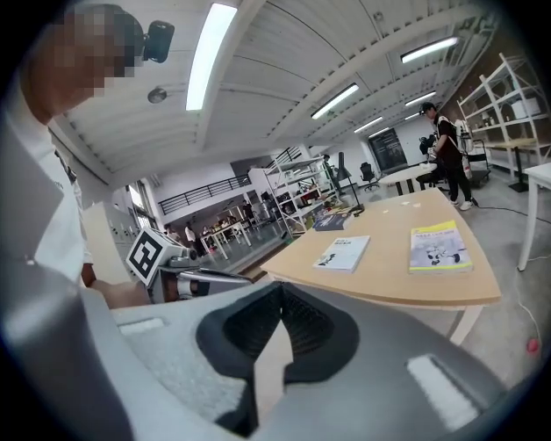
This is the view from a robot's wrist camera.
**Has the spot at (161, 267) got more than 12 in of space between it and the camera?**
No

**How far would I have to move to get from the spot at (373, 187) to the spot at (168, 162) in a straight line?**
709.2 cm

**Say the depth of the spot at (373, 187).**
504.1 cm

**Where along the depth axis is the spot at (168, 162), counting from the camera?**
202.5 cm

